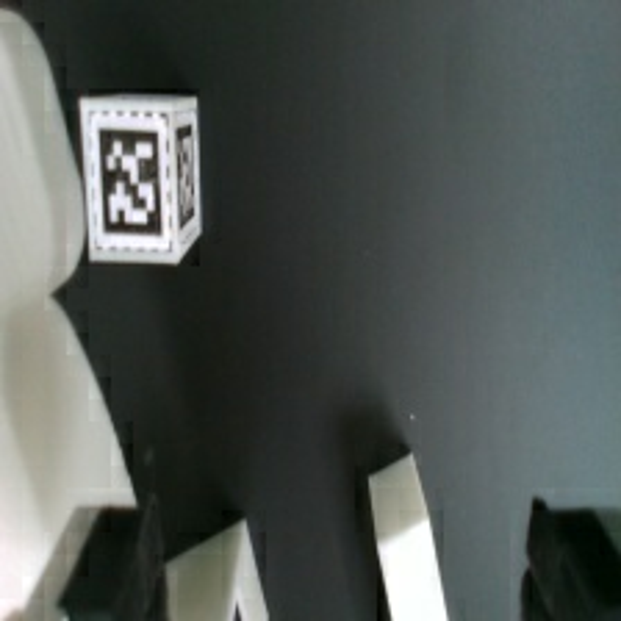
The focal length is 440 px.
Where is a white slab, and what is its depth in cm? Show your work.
Pixel: (403, 536)
Edge pixels: (377, 547), (432, 536)
Apparent size = sqrt((432 - 377)^2 + (547 - 536)^2) = 56 px
Actual size ≈ 2.0 cm
Distance = focal length * actual size / apparent size = 440 * 2.0 / 56 = 15.7 cm
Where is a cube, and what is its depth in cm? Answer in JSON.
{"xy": [140, 151], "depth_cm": 14.6}
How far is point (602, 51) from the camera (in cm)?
16.7
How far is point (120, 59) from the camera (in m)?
0.170
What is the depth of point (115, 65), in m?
0.170
